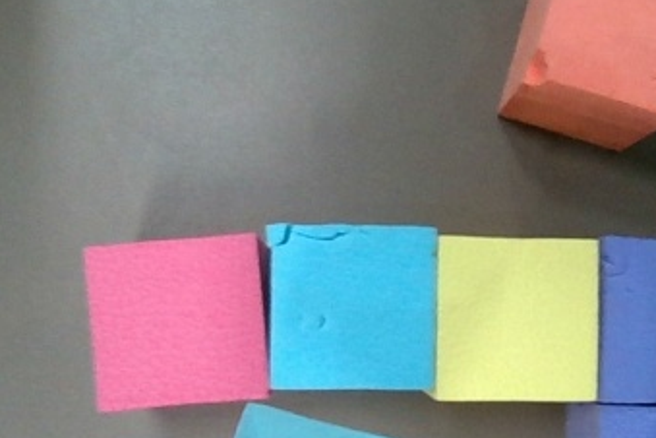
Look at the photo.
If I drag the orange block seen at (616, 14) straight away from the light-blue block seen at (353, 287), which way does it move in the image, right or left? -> right
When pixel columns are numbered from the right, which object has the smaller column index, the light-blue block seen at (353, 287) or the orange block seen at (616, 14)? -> the orange block
